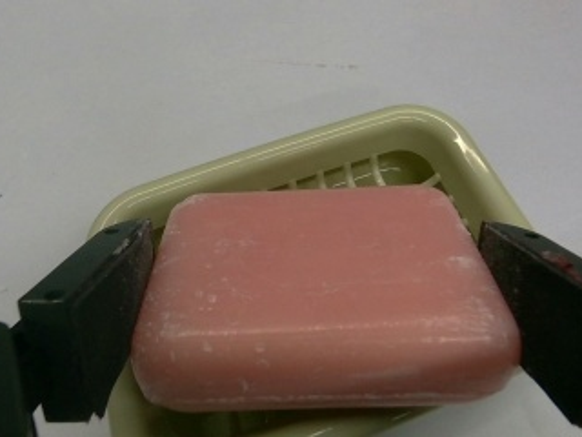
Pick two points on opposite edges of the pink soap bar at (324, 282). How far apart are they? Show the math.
Real size ≈ 4.7 cm
Opposite edges: (322, 192), (327, 407)
Apparent size = √((327 - 322)² + (407 - 192)²) = 215 px
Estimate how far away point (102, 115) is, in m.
0.173
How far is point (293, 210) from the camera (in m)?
0.092
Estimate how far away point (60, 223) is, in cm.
15.2
